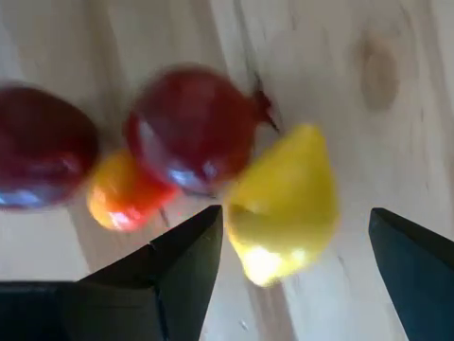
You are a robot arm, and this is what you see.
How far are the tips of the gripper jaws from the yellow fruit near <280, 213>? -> 0.009 meters
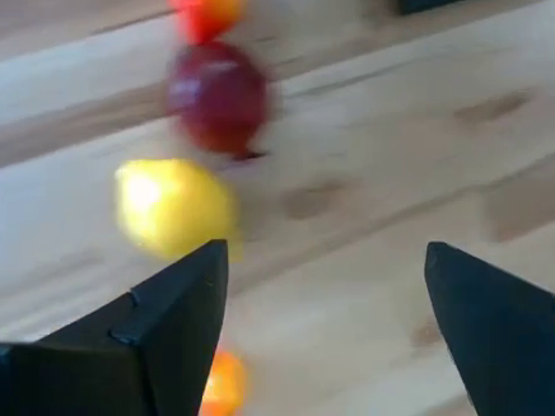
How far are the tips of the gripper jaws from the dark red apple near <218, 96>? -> 0.088 meters
